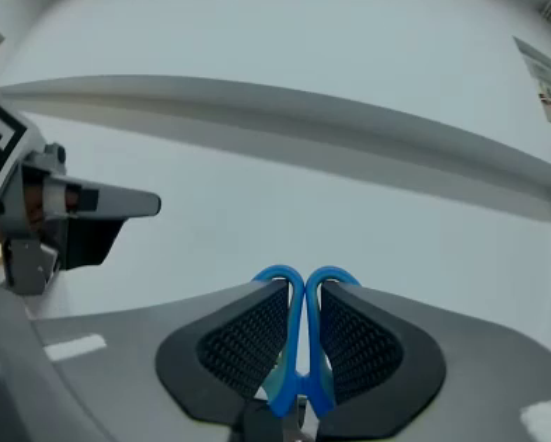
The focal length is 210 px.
the surface at column 382, row 160 depth value: 23.2 inches
nearer of the surface at column 118, row 191 and the surface at column 222, row 185: the surface at column 118, row 191
camera range to the surface at column 418, row 62: 17.2 inches
